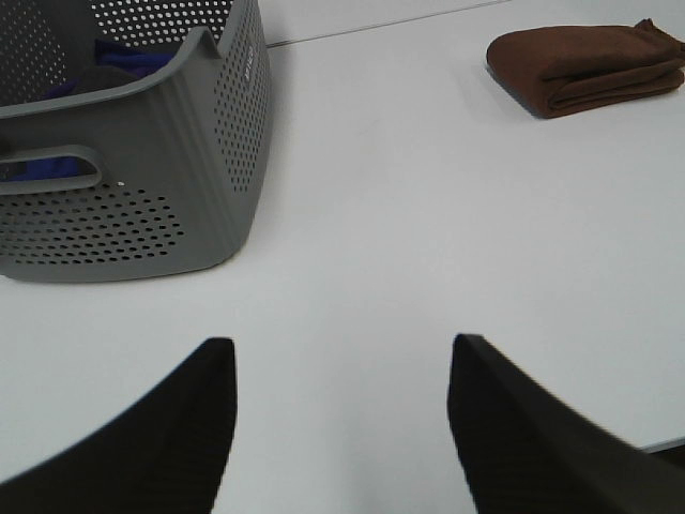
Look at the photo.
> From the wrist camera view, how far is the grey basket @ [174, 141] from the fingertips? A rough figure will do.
0.27 metres.
